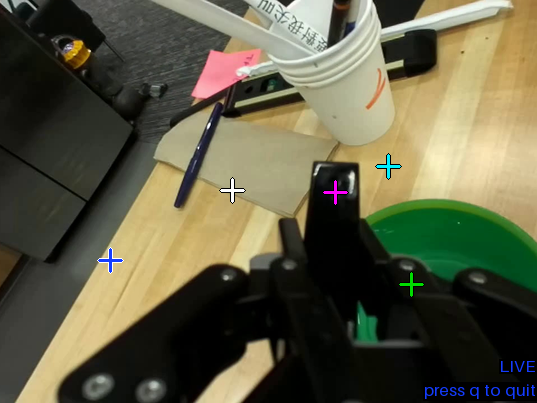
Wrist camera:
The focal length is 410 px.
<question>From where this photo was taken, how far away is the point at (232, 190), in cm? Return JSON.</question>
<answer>{"answer_cm": 41.6}</answer>
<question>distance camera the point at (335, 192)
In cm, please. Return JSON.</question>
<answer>{"answer_cm": 15.6}</answer>
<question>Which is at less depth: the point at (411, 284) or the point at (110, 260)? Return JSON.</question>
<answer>{"answer": "point at (411, 284)"}</answer>
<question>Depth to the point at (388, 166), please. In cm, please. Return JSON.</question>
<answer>{"answer_cm": 34.2}</answer>
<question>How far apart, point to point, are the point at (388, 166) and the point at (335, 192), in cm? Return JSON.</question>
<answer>{"answer_cm": 20.2}</answer>
